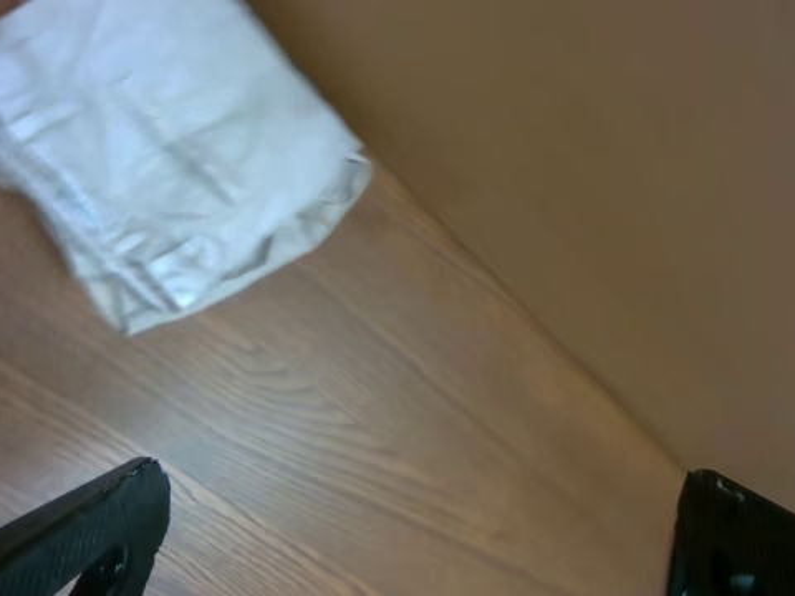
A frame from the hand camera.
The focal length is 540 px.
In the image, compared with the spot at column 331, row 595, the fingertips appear higher.
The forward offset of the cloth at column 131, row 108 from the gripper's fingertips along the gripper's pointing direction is 37 cm.
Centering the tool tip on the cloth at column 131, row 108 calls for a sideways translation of 23 cm left.
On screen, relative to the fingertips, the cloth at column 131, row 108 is higher.
